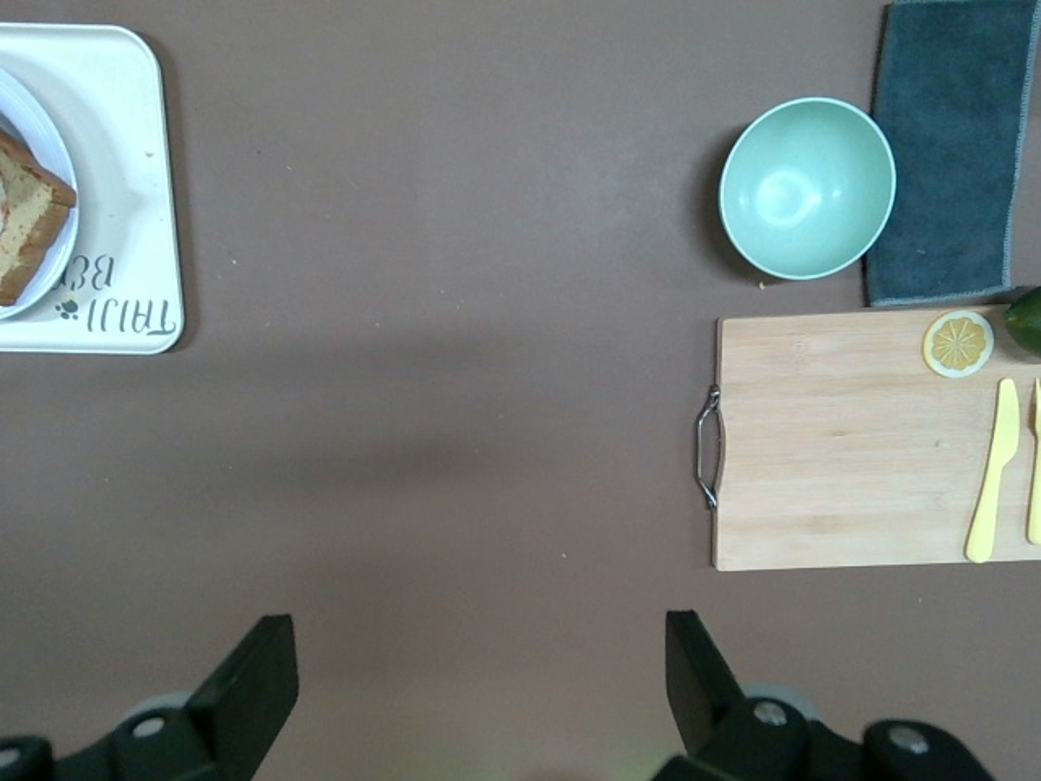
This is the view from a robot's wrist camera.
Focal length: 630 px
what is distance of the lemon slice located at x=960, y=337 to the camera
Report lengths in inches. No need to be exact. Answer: 21 inches
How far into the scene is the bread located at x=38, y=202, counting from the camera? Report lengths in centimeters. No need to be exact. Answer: 50 centimeters
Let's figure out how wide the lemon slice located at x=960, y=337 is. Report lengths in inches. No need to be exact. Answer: 2 inches
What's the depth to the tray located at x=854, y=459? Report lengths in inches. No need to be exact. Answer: 22 inches
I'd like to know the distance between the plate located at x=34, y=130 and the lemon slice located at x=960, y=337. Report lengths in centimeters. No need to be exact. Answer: 80 centimeters
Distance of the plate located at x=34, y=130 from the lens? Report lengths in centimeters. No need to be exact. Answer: 53 centimeters
